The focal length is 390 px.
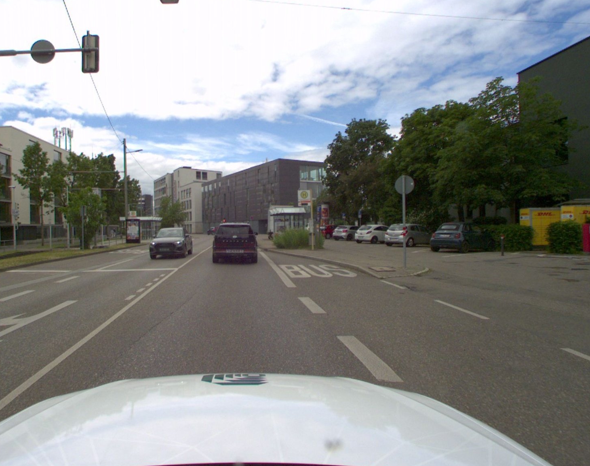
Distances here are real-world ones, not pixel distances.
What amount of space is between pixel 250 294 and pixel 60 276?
7.93 m

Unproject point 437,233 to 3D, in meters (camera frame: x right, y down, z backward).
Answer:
(6.92, 0.01, -21.36)

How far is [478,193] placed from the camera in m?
22.8

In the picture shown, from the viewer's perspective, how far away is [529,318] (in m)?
6.79

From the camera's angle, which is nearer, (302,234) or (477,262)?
(477,262)

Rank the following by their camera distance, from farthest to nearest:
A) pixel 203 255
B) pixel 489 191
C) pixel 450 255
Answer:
pixel 489 191
pixel 203 255
pixel 450 255

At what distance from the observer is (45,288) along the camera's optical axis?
9.34 m

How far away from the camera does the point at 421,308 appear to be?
7389 mm

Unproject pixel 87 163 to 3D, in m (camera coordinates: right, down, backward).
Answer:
(-23.11, -7.59, -39.99)

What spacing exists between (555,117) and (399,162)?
893 centimetres

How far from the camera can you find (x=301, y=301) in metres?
7.88

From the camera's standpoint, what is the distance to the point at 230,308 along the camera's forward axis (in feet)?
23.2

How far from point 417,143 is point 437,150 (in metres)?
1.98

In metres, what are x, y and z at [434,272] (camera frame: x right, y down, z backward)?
(3.91, 1.14, -12.38)

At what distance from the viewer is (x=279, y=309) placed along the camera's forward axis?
711cm

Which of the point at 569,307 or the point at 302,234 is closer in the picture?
the point at 569,307

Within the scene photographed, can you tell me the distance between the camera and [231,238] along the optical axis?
15.2 meters

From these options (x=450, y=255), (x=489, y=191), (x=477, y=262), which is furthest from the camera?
(x=489, y=191)

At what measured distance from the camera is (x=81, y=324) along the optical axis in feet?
18.9

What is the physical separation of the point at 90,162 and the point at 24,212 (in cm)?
1068

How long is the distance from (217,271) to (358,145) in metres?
32.9

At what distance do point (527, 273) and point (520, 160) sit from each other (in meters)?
13.3

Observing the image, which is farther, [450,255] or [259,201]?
[259,201]
